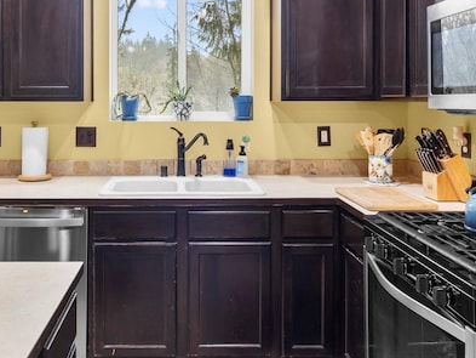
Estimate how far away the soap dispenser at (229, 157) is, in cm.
294.7
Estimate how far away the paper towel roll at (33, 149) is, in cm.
283.8
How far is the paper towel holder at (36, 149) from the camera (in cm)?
281.4
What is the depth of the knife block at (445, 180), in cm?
215.0
